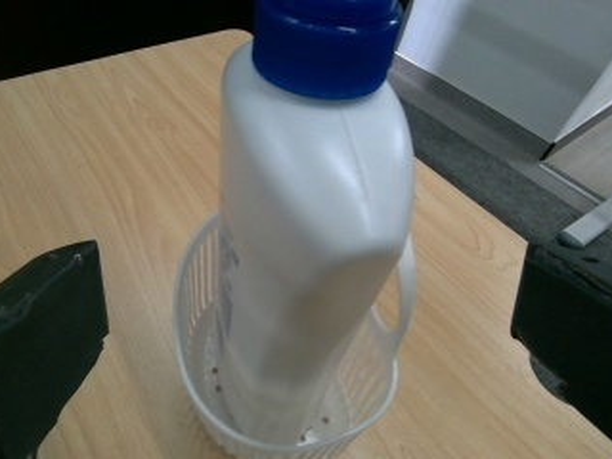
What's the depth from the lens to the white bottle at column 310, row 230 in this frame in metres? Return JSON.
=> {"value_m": 0.104}
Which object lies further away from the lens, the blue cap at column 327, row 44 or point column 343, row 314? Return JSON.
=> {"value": "point column 343, row 314"}
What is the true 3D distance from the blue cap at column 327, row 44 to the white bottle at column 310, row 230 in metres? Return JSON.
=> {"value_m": 0.045}
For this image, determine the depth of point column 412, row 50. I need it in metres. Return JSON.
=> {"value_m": 1.693}
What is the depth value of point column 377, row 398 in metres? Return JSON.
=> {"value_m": 0.184}
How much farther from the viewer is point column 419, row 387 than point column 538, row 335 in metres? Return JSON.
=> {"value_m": 0.194}
